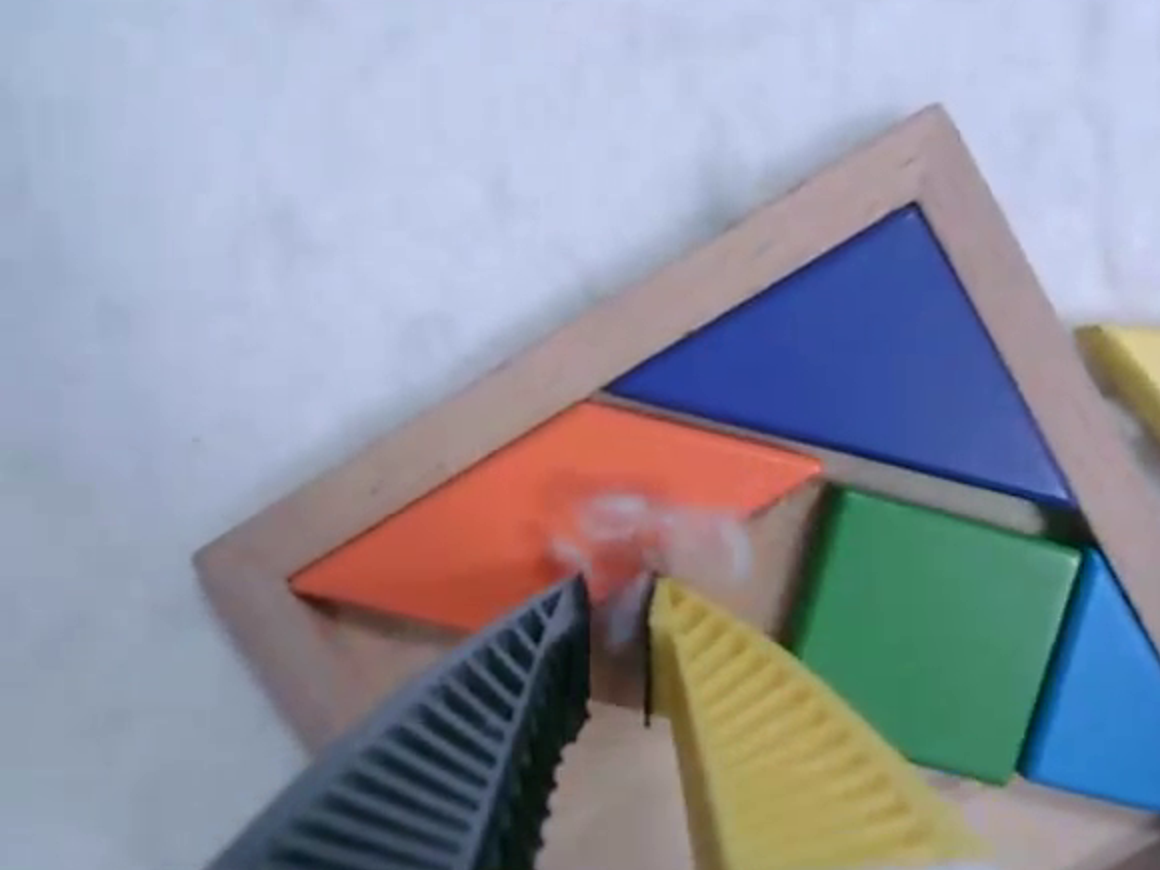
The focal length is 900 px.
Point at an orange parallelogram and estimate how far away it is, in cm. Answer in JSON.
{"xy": [503, 521], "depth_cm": 12.4}
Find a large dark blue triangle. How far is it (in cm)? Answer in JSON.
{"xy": [861, 361], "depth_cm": 12.0}
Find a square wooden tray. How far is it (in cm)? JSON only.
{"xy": [563, 381], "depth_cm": 12.2}
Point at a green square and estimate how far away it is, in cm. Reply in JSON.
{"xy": [931, 633], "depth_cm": 12.4}
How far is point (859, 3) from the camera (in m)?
0.126
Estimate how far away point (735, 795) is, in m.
0.090
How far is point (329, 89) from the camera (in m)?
0.127
